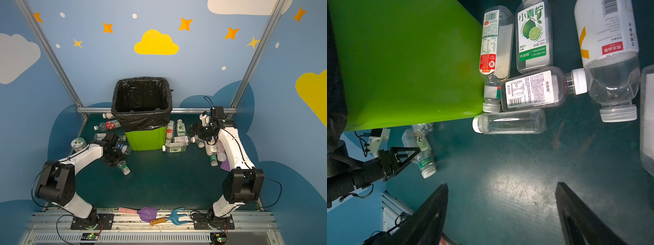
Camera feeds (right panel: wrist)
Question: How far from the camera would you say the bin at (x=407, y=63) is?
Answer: Roughly 18.3 centimetres.

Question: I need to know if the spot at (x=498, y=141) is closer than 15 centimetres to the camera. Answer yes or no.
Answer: No.

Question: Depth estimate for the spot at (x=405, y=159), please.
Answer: Roughly 42.8 centimetres.

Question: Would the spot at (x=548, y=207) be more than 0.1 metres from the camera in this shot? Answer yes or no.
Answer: Yes.

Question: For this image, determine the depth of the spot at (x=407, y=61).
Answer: Roughly 18.2 centimetres.

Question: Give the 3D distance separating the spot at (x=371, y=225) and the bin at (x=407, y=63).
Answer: Roughly 92.8 centimetres.

